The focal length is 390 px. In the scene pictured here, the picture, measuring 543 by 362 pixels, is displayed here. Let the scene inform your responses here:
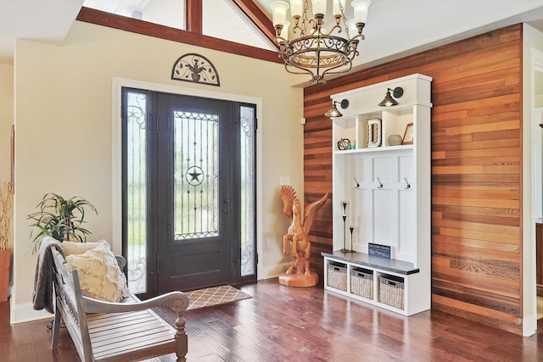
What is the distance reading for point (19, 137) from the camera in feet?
11.9

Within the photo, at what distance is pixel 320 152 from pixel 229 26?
1.99 m

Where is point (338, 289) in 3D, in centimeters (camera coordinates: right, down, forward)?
(77, 125, 448)

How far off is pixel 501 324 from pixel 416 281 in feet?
2.51

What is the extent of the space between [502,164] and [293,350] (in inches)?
94.5

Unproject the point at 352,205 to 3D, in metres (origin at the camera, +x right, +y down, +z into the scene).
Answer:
(1.01, 0.31, 4.86)

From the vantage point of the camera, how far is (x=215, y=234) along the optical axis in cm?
476

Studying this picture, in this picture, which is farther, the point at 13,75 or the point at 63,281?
the point at 13,75

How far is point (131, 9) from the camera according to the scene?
13.8 ft

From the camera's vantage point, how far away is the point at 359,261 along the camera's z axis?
420 centimetres

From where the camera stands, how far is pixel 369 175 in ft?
15.2

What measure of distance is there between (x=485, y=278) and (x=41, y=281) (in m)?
3.68

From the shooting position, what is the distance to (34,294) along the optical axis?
285 cm

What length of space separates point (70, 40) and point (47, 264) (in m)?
2.28

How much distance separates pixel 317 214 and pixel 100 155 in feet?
9.28

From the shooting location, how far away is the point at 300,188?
5555 mm

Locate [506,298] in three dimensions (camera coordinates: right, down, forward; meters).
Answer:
(2.05, 1.03, 3.40)

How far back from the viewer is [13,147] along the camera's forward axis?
410 centimetres

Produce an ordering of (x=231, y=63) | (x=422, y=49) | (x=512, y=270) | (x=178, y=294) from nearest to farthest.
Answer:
(x=178, y=294) < (x=512, y=270) < (x=422, y=49) < (x=231, y=63)

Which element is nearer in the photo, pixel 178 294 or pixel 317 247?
pixel 178 294

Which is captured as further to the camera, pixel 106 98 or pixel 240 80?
pixel 240 80

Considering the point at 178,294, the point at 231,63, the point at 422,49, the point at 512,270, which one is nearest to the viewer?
the point at 178,294

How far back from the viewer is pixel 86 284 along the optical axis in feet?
8.55
